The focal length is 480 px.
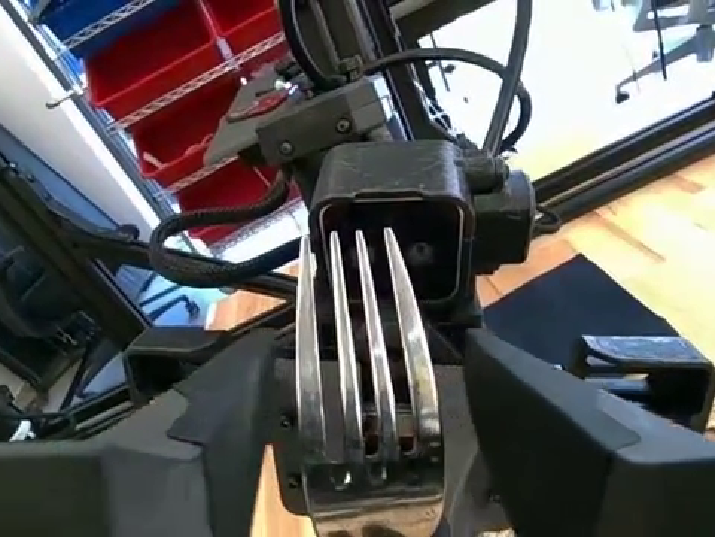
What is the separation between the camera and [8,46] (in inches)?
86.21

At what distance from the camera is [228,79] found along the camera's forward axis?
192.4 centimetres

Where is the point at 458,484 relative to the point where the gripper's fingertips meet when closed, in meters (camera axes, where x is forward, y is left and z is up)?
(0.025, -0.023, -0.041)

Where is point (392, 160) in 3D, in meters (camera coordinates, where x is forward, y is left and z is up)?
(0.145, -0.010, 0.032)

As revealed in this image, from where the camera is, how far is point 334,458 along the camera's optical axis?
93 millimetres

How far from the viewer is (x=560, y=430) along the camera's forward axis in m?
0.070

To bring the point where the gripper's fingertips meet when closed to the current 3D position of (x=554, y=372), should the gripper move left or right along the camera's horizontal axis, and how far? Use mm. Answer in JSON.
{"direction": "right", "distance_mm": 28}

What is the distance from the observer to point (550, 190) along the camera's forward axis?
53.9cm

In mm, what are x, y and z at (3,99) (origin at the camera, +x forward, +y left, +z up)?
(2269, 1746, 835)

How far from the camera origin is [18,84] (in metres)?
2.261

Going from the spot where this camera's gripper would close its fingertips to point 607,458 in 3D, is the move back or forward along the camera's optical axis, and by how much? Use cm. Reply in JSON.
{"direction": "back", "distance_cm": 4.9}

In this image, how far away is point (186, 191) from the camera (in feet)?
6.791

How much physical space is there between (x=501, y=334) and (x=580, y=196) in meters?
0.187

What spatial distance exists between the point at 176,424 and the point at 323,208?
8.0cm

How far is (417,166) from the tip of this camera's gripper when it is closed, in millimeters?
59

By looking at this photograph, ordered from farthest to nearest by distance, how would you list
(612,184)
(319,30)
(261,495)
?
(612,184)
(261,495)
(319,30)

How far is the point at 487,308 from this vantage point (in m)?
0.461

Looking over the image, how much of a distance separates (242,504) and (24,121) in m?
2.911

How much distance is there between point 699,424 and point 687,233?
1.196 feet

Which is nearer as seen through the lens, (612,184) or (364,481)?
(364,481)

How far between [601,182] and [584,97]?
6.856ft

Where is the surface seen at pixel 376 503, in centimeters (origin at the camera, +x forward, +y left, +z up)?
(9.7, -0.4, -4.8)

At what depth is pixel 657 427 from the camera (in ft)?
0.212

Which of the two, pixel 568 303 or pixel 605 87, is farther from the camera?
pixel 605 87

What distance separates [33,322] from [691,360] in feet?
6.654

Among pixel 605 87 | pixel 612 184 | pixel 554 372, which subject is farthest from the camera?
pixel 605 87

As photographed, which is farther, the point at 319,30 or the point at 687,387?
the point at 319,30
